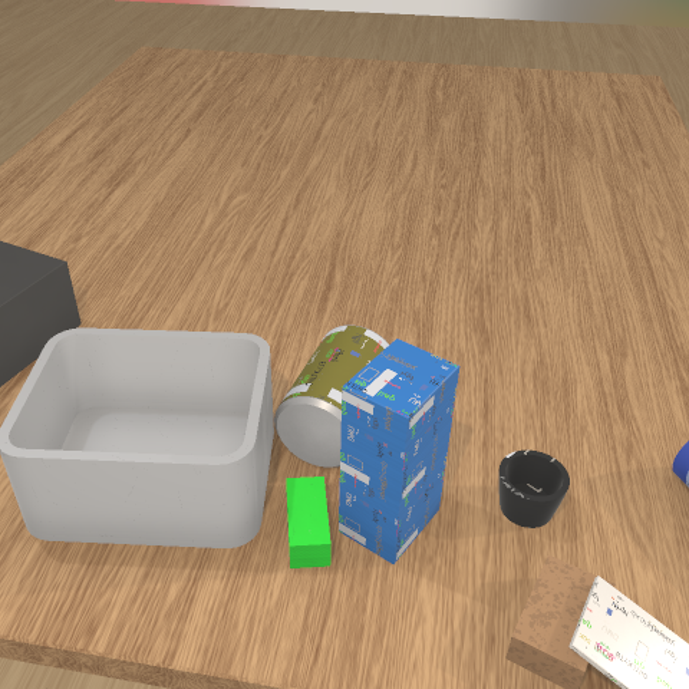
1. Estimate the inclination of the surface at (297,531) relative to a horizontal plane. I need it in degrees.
0 deg
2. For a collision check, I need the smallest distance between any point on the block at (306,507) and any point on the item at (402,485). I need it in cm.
0.9 cm
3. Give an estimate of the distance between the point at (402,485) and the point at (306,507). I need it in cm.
9.2 cm
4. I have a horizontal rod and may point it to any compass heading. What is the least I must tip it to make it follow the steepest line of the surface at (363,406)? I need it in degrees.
89 deg
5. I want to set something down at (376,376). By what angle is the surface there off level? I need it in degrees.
0 deg
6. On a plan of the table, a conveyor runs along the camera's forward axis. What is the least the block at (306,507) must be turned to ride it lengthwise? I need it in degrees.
6 deg
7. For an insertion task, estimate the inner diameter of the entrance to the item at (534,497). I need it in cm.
4.2 cm
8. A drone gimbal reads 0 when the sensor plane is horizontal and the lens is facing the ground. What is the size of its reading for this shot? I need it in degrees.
52 deg
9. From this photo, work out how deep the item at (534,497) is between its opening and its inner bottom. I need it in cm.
2.8 cm
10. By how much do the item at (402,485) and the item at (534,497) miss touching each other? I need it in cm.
4.3 cm
